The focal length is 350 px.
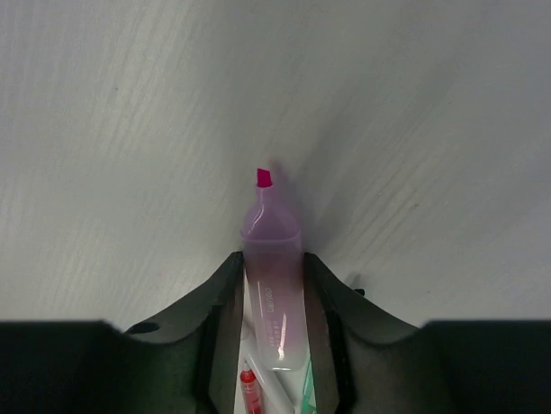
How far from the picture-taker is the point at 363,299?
9.2 cm

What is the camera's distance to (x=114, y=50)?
0.377ft

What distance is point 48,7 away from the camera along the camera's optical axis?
0.110 m

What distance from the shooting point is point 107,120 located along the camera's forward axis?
0.127 metres

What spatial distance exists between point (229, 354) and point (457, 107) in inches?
4.07

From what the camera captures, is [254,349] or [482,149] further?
[254,349]

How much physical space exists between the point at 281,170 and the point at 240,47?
1.72 inches

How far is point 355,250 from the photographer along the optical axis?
0.145 metres

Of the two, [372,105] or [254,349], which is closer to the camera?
[372,105]

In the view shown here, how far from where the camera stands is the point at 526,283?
0.478 feet

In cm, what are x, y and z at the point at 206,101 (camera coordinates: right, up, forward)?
(-2.3, 3.6, 12.0)

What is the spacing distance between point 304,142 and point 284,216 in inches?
1.11

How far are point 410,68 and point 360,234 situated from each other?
63 mm

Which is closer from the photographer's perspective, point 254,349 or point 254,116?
point 254,116

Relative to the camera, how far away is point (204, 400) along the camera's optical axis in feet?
0.213

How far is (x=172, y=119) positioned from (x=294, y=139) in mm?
44

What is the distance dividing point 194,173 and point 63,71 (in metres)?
0.055

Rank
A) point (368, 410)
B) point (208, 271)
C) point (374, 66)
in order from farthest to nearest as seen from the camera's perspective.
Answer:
point (208, 271) → point (374, 66) → point (368, 410)

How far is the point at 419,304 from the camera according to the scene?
0.156m

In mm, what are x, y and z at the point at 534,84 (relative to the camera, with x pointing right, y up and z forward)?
(80, 38, 108)

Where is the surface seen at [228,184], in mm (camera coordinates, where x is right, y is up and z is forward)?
(-18, 9, 135)

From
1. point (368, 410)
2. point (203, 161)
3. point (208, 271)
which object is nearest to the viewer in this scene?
point (368, 410)

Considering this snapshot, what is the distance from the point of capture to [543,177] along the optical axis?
12.2cm
